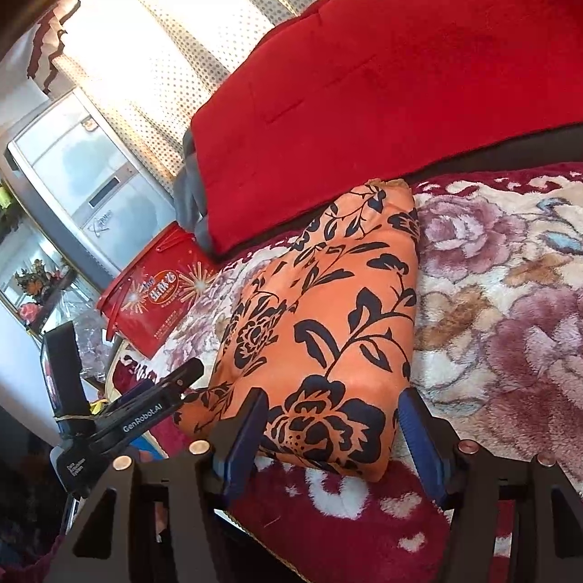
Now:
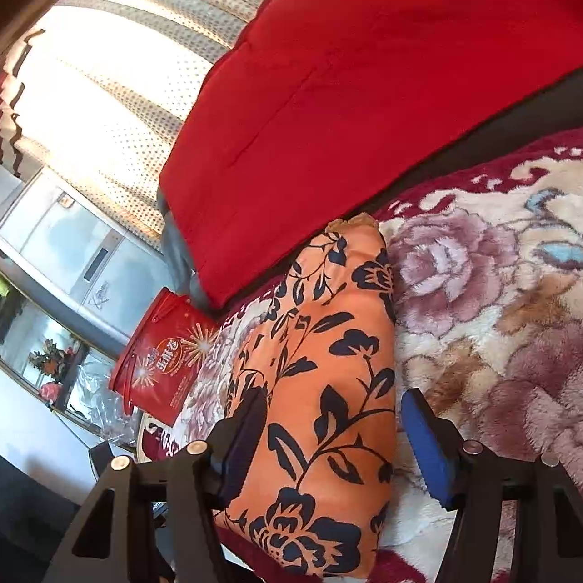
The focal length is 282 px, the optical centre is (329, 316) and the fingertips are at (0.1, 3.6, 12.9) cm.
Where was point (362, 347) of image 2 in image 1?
[395, 267]
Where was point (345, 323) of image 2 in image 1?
[380, 248]
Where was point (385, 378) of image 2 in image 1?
[411, 295]
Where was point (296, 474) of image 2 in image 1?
[326, 362]
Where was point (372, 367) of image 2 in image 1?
[403, 282]
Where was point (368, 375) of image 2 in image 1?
[400, 287]
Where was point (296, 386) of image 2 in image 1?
[332, 288]
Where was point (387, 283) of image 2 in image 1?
[416, 232]
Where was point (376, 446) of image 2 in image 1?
[402, 343]
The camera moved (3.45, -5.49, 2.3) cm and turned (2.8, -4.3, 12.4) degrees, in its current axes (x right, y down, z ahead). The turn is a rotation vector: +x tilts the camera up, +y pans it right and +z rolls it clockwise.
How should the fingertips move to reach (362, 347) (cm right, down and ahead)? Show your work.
Match in image 1: (395, 267)
Lens distortion: small
Corrected for the turn = (395, 267) rotated by (-2.8, 4.3, -12.4) degrees = (406, 265)
Parallax in y = 265 - 347 = -82 px
Pixels from centre = 265 - 316 = -51 px
Depth = (focal length · move down - pixels from centre · move ahead) / parallax = (282 · (-5.49) - (-51) · 2.3) / (-82) = (-1548.18 - (-117.3)) / (-82) = -1430.88 / (-82) = 17.4 cm
Right of the camera = (x - centre x) · depth / focal length = (362 - 329) · 17.4 / 282 = 2.0 cm
Down from the camera = (y - centre y) · depth / focal length = (347 - 316) · 17.4 / 282 = 1.9 cm
From the fingertips = (right, down, depth) - fingertips = (2.0, 1.9, 17.4) - (0.1, 3.6, 12.9) = (1.9, -1.7, 4.5) cm
If I closed now, would that point be between the fingertips? no
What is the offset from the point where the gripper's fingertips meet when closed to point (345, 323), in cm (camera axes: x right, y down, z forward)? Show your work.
Match in image 1: (380, 248)
Lens distortion: small
Corrected for the turn = (380, 248) rotated by (-2.8, 4.3, -12.4) degrees = (387, 250)
Parallax in y = 250 - 323 = -73 px
Pixels from centre = 250 - 316 = -66 px
Depth = (focal length · move down - pixels from centre · move ahead) / parallax = (282 · (-5.49) - (-66) · 2.3) / (-73) = (-1548.18 - (-151.8)) / (-73) = -1396.38 / (-73) = 19.1 cm
Right of the camera = (x - centre x) · depth / focal length = (345 - 329) · 19.1 / 282 = 1.1 cm
Down from the camera = (y - centre y) · depth / focal length = (323 - 316) · 19.1 / 282 = 0.5 cm
From the fingertips = (right, down, depth) - fingertips = (1.1, 0.5, 19.1) - (0.1, 3.6, 12.9) = (1.0, -3.1, 6.2) cm
If I closed now, would that point be between the fingertips? no
